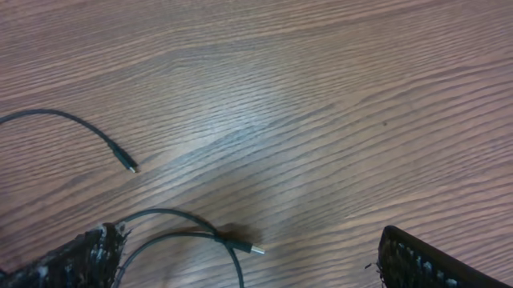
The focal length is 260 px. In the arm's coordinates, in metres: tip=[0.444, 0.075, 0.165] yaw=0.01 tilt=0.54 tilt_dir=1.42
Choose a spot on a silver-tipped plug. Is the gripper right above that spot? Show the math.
Silver-tipped plug: pixel (249, 250)
Spot straight below the gripper: (238, 194)
Error right in the image: about 0.010 m
Error up in the image: about -0.049 m
Image right, in the arm's axes = (cos(yaw), sin(yaw)) = (cos(0.01), sin(0.01)) = (1.000, 0.010)
Image up, in the arm's axes = (-sin(yaw), cos(yaw)) = (-0.010, 1.000)
Move = error right * image right + error up * image up = 0.010 * (1.000, 0.010) + (-0.049) * (-0.010, 1.000) = (0.010, -0.049) m
Goal = tip + move = (0.444, 0.075) + (0.010, -0.049) = (0.454, 0.026) m
Distance to move = sqrt(0.010^2 + (-0.049)^2) = 0.050 m
Lined up (within 0.02 m)? 0.050 >= 0.02, so no
